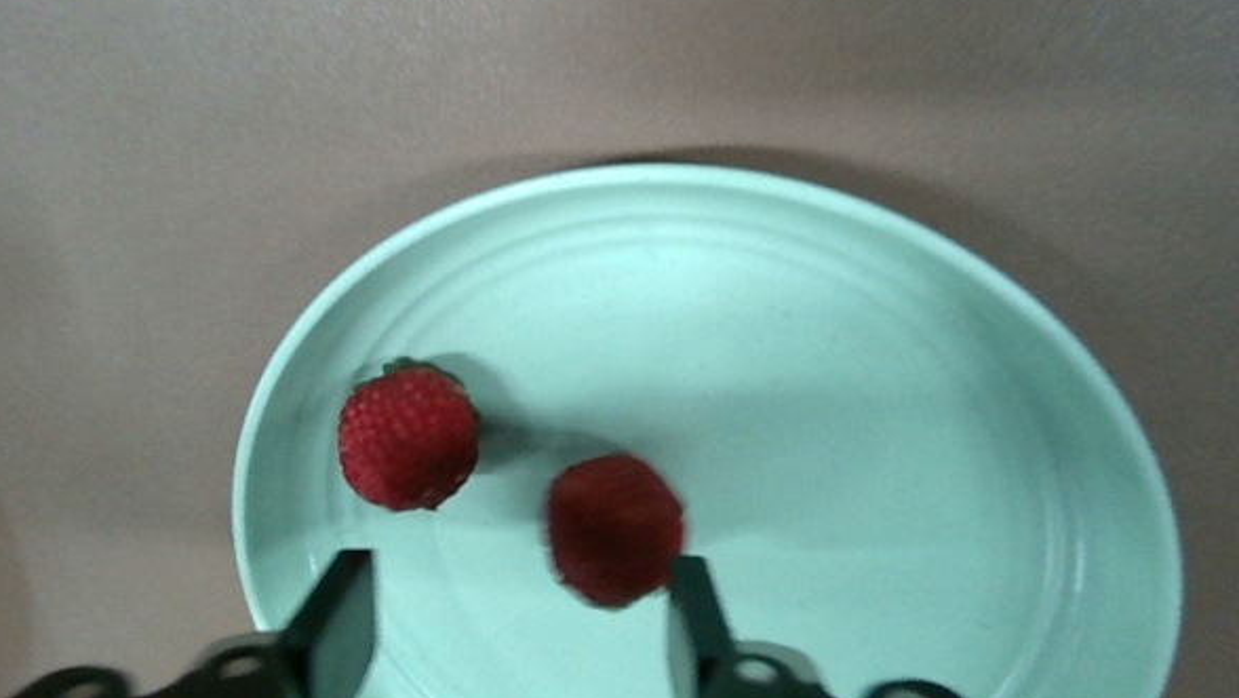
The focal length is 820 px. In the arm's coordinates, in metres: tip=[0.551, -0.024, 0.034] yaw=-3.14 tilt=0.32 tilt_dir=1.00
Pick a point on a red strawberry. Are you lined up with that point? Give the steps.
Red strawberry: at (614, 515)
Going straight down, the gripper lands at: (538, 569)
Error right in the picture ≈ 0.017 m
Error up in the picture ≈ 0.015 m
Picture right, in the arm's axes = (cos(yaw), sin(yaw)) = (cos(-3.14), sin(-3.14)) = (-1.000, -0.002)
Picture up, in the arm's axes = (-sin(yaw), cos(yaw)) = (0.002, -1.000)
Move = error right × picture right + error up × picture up = 0.017 × (-1.000, -0.002) + 0.015 × (0.002, -1.000) = (-0.017, -0.015) m
New position = tip + move = (0.551, -0.024) + (-0.017, -0.015) = (0.534, -0.039) m
Distance to move = √((-0.017)² + (-0.015)²) = 0.023 m
Lined up (within 0.02 m)? 0.023 ≥ 0.02, so no
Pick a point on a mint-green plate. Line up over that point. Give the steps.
Mint-green plate: at (917, 479)
Going straight down, the gripper lands at: (538, 569)
Error right in the picture ≈ 0.081 m
Error up in the picture ≈ 0.019 m
Picture right, in the arm's axes = (cos(yaw), sin(yaw)) = (cos(-3.14), sin(-3.14)) = (-1.000, -0.002)
Picture up, in the arm's axes = (-sin(yaw), cos(yaw)) = (0.002, -1.000)
Move = error right × picture right + error up × picture up = 0.081 × (-1.000, -0.002) + 0.019 × (0.002, -1.000) = (-0.081, -0.019) m
New position = tip + move = (0.551, -0.024) + (-0.081, -0.019) = (0.470, -0.043) m
Distance to move = √((-0.081)² + (-0.019)²) = 0.083 m
Lined up to begin with (within 0.02 m)? 0.083 ≥ 0.02, so no
